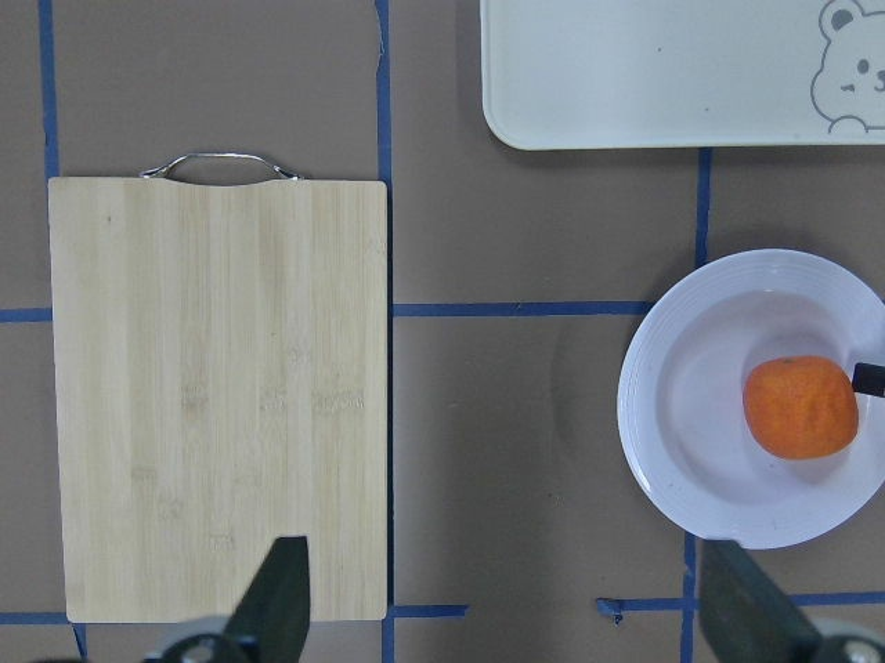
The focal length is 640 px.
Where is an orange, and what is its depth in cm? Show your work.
Location: (799, 404)
Edges: (792, 356), (808, 457)
Size in the image = √((808 - 792)² + (457 - 356)²) = 102 px
Real size ≈ 7.1 cm
Depth = focal length · real size / size in the image = 640 · 7.1 / 102 = 44.5 cm
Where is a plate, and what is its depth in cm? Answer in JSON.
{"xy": [754, 307], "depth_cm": 47.3}
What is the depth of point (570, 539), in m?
0.504
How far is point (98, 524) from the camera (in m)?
0.480
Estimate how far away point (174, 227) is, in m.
0.463
